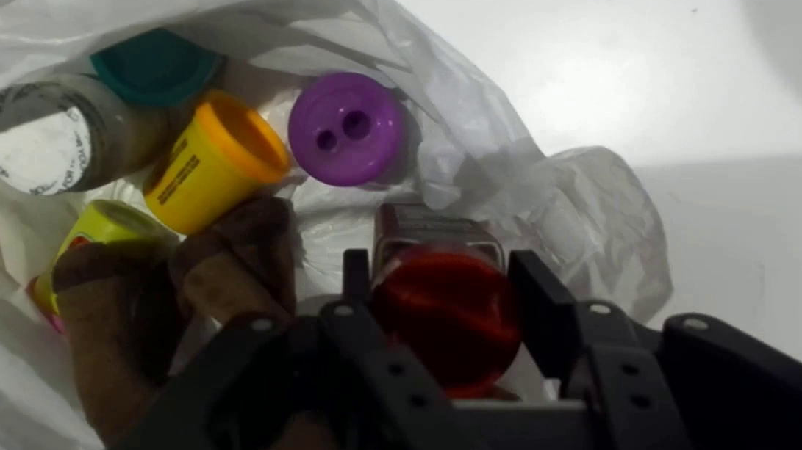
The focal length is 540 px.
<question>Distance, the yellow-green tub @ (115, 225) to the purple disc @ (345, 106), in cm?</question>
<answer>12.2 centimetres</answer>
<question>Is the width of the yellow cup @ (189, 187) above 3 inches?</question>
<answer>no</answer>
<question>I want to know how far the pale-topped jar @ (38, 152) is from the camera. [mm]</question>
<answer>188 millimetres</answer>
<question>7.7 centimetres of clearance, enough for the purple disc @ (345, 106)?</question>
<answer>yes</answer>
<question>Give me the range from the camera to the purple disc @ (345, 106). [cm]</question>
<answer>20.7 centimetres</answer>
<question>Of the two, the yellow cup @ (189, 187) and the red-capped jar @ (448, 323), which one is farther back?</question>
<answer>the yellow cup</answer>
